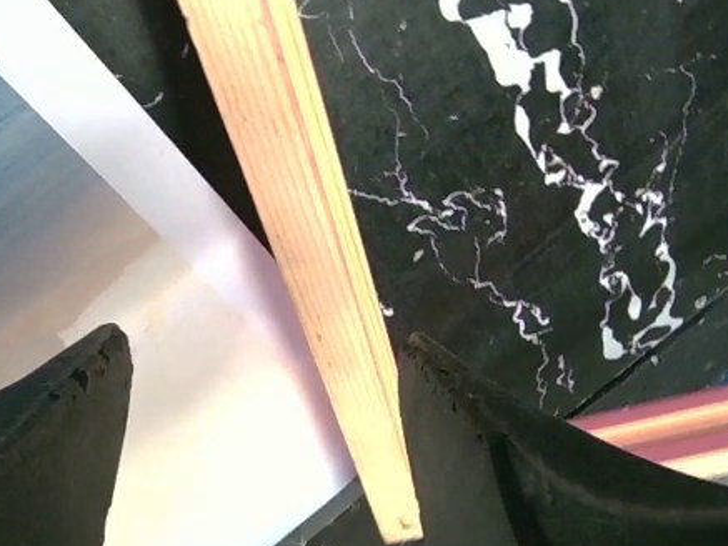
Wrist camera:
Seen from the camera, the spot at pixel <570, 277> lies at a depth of 10.6in.
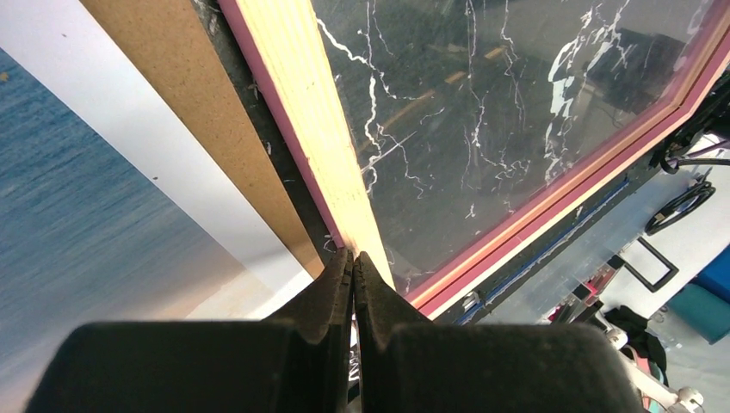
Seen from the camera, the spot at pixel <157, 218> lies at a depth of 4.3in.
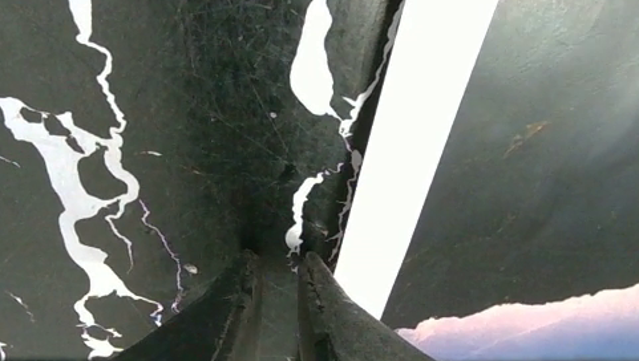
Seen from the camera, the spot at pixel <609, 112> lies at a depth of 4.9in.
